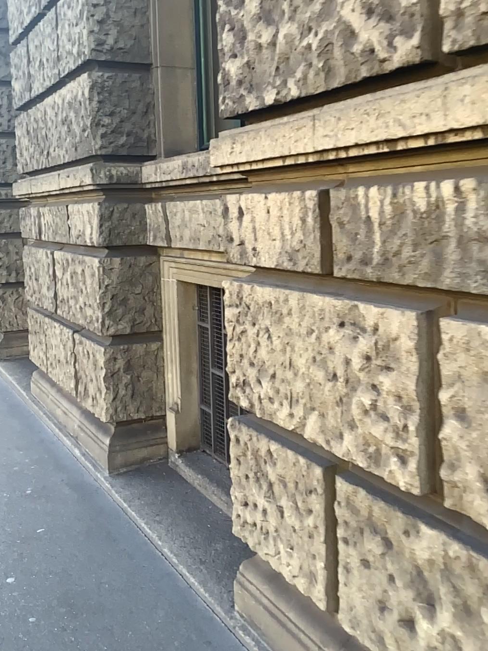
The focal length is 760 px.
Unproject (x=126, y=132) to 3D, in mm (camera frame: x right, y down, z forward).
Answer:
(-656, -1082, 4216)

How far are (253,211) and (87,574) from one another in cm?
178

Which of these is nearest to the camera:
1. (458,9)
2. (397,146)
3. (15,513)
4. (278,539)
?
(458,9)

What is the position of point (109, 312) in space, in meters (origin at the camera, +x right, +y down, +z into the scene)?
(-0.78, -0.08, 4.42)

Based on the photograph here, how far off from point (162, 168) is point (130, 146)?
360 mm

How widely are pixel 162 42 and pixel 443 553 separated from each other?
335 centimetres

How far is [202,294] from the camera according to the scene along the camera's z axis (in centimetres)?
422

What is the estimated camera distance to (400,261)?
6.09 feet

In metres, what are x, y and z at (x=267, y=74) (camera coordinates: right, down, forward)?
(0.07, -0.78, 2.35)

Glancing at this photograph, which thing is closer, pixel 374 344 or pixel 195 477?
pixel 374 344

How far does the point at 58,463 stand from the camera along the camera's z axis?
4714mm

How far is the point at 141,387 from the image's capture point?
4.53m

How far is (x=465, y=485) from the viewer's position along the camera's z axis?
1.72m

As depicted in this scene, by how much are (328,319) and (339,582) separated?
768mm

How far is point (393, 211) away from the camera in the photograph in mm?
1860

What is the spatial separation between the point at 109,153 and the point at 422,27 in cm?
278

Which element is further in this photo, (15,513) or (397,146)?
(15,513)

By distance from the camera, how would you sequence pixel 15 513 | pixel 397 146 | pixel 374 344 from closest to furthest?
pixel 397 146 < pixel 374 344 < pixel 15 513

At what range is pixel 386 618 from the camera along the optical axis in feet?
6.81

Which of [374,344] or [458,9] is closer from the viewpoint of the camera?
[458,9]

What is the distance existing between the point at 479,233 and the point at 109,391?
3233mm

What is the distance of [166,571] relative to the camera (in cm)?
328

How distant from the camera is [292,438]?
242 centimetres
